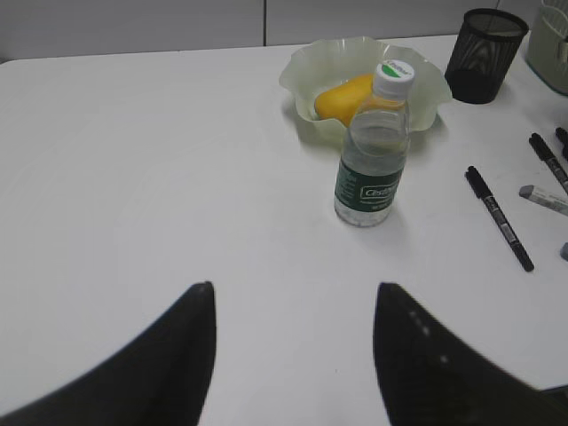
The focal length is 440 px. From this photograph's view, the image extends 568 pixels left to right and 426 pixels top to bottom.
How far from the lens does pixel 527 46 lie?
73.6 cm

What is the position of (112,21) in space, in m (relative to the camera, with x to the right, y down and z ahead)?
(-0.247, -0.253, 0.633)

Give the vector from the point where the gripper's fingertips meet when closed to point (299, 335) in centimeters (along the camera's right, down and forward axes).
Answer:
(1.0, 8.2, 25.0)

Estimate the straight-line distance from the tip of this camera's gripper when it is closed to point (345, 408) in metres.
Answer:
0.249

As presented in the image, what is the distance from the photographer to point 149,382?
0.073m

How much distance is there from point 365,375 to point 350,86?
0.342 metres

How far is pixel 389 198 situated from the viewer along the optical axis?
43.1 centimetres

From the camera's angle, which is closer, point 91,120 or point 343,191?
point 343,191

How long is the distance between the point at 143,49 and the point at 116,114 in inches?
6.28

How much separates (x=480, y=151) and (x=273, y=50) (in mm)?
349

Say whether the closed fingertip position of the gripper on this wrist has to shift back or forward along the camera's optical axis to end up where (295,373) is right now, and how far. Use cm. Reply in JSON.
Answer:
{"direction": "forward", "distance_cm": 22.8}

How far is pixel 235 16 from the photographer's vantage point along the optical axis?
0.663 metres

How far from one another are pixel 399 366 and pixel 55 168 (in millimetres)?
493

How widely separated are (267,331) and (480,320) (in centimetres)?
18.8

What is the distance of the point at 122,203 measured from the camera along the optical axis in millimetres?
463

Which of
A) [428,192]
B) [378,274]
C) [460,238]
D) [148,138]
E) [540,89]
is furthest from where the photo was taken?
[540,89]

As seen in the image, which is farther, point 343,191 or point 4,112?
point 4,112

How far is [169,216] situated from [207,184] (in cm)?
6.0

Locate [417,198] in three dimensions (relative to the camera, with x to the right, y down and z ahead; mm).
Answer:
(149, 1, 487)

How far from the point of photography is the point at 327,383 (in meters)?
0.344

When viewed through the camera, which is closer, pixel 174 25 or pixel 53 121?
pixel 53 121

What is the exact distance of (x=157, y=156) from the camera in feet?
1.691

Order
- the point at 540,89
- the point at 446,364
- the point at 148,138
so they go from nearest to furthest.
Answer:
the point at 446,364
the point at 148,138
the point at 540,89

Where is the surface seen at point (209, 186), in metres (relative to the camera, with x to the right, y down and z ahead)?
(-0.083, -0.012, 0.485)

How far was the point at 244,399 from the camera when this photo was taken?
1.092ft

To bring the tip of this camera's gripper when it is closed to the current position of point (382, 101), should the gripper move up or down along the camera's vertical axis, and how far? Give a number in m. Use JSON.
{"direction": "up", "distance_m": 0.114}

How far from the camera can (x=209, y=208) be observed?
1.522ft
